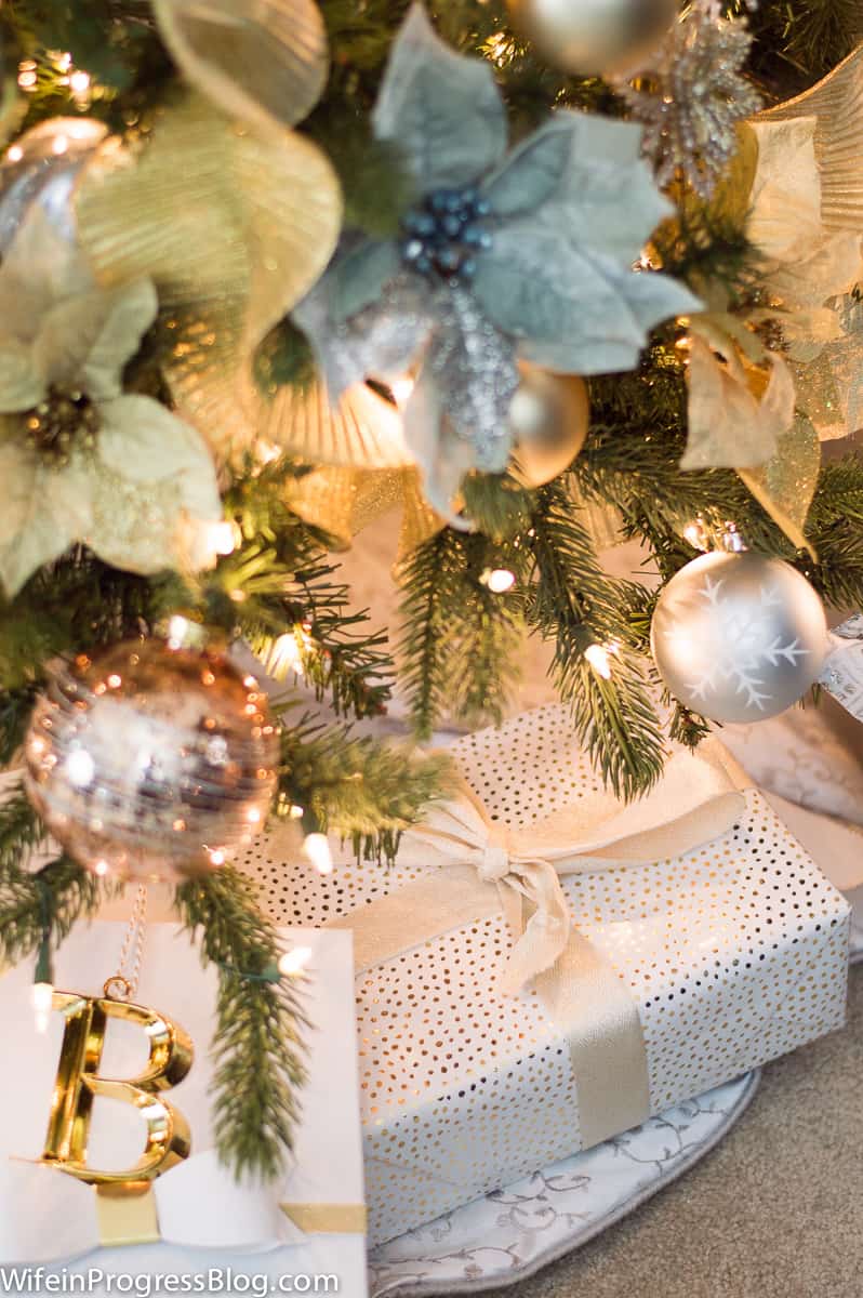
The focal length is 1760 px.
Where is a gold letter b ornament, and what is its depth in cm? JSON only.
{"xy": [123, 1090], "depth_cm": 84.9}
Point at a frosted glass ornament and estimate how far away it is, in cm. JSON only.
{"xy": [739, 636], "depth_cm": 80.0}
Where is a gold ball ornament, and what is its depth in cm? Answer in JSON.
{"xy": [151, 759], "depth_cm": 69.4}
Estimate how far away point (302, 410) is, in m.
0.685
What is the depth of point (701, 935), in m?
0.993
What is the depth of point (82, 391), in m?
0.669
